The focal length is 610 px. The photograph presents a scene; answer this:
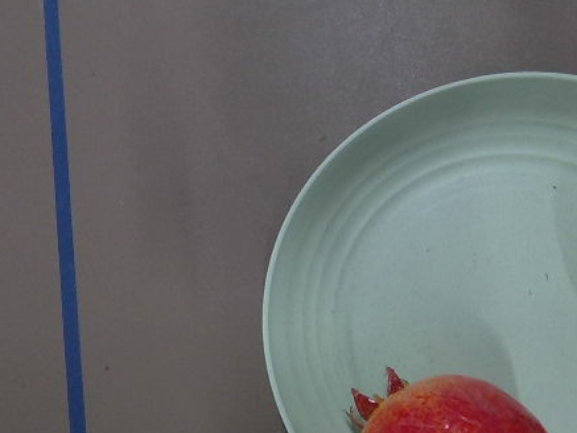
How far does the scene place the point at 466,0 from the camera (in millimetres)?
332

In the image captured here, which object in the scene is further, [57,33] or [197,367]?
[57,33]

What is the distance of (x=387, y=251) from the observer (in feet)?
1.020

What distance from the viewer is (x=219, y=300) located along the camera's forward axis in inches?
12.95

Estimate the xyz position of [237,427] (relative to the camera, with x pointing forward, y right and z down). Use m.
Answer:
(0.317, -0.027, 0.112)

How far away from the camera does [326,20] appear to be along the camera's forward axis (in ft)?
1.126

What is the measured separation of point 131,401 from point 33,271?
98 millimetres

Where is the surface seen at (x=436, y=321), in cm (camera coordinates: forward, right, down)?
(30.3, 7.2, 5.2)

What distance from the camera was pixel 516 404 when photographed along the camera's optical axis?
0.249 m

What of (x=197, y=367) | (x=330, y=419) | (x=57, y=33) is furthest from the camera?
(x=57, y=33)

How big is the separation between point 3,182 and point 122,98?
0.299 ft

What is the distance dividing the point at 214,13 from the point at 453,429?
0.256 meters

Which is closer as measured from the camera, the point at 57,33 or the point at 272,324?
the point at 272,324

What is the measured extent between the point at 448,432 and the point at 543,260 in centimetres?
11.1

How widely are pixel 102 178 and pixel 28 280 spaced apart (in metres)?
0.075

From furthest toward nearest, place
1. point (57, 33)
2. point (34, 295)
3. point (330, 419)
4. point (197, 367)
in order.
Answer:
point (57, 33)
point (34, 295)
point (197, 367)
point (330, 419)

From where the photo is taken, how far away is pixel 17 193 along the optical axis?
36.1 cm

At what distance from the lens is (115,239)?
345 millimetres

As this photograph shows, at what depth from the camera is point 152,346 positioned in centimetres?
33.2

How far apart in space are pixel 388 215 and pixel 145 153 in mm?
143

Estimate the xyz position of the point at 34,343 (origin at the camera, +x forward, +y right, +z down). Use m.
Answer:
(0.344, -0.148, 0.075)

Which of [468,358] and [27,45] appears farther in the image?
[27,45]

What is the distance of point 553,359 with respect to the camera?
292 mm
